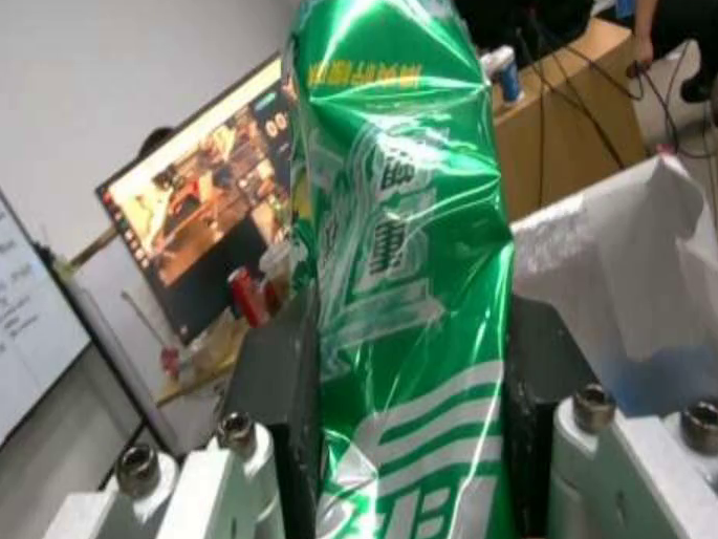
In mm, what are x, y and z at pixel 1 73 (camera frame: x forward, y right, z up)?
(2562, -1837, 754)

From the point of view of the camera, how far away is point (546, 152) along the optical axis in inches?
56.78

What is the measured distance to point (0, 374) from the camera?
2.139m

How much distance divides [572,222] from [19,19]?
129.15 inches

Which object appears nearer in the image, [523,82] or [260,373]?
[260,373]

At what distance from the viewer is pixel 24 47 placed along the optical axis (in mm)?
2719

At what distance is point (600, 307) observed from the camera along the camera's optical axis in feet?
1.113

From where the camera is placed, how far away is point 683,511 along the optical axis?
0.201 ft

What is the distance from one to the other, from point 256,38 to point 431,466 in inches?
205.74

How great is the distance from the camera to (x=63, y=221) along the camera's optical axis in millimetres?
2653

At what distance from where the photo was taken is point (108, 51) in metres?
3.234

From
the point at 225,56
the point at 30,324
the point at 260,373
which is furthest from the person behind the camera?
the point at 225,56

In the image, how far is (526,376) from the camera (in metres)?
0.091

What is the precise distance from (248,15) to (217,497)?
208.46 inches

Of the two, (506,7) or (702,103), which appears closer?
(506,7)

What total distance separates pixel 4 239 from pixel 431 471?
276.2 cm

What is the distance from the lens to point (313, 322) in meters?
0.108

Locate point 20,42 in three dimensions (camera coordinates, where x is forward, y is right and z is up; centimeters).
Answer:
(269.8, -183.0, 92.0)

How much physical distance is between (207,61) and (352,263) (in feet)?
14.450

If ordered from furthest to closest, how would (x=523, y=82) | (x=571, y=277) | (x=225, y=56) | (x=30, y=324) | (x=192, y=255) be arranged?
(x=225, y=56) > (x=30, y=324) > (x=523, y=82) > (x=192, y=255) > (x=571, y=277)

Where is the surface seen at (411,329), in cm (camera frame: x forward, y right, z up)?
(10.1, 1.0, -0.9)

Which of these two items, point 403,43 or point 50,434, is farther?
point 50,434

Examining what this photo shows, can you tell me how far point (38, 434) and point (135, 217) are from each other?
5.517 ft
